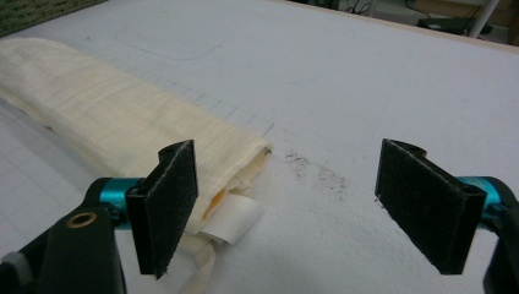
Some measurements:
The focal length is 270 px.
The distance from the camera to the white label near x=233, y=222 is 158 millimeters.
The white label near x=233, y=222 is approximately 23 millimeters in width.
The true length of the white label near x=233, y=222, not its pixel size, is 32 millimeters.
